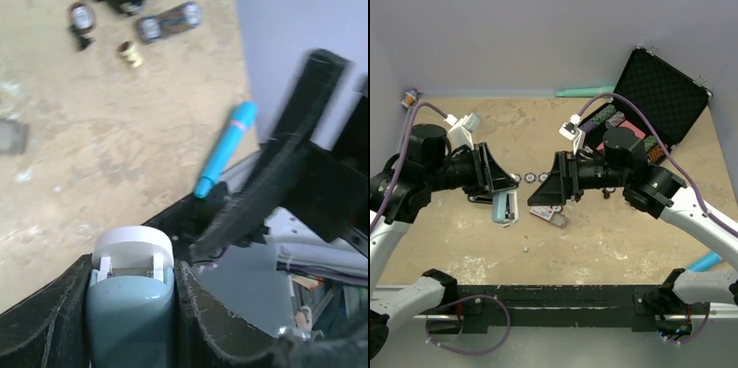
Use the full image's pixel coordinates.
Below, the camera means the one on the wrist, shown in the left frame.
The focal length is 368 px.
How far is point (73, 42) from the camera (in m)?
0.482
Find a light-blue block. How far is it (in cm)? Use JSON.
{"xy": [132, 337], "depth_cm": 11.1}
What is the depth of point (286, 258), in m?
0.917
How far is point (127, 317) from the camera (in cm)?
10.8
